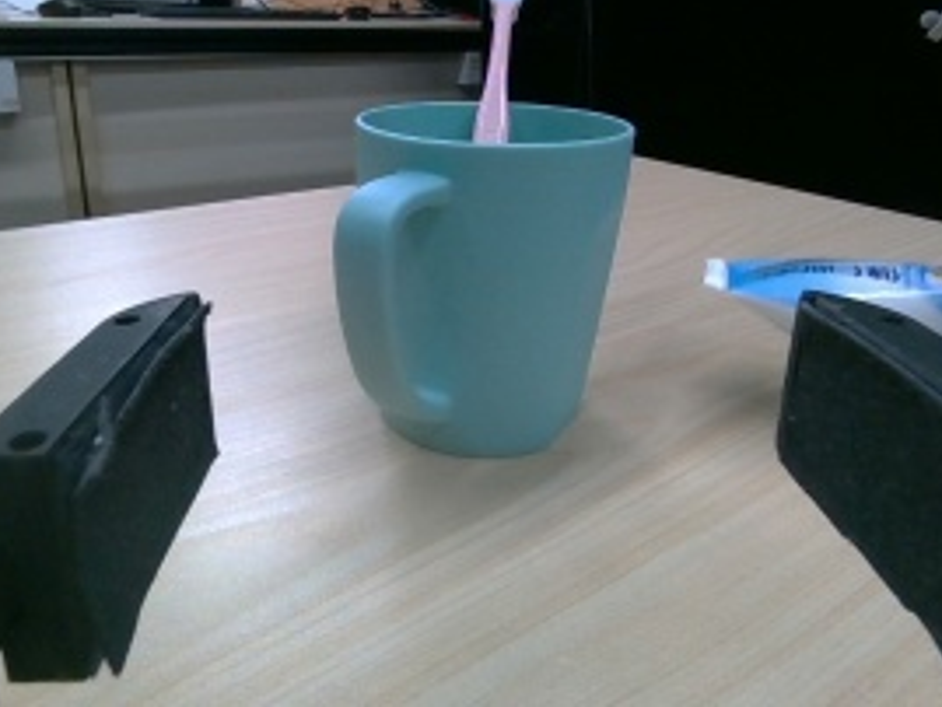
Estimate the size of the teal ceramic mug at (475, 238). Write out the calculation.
Actual size: about 12.5 cm
Opposite edges: (437, 449), (502, 94)
Size in pixels = sqrt((502 - 437)^2 + (449 - 94)^2) = 361 px
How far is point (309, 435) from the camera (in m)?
0.251
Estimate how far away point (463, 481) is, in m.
0.229
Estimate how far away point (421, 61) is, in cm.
175.7
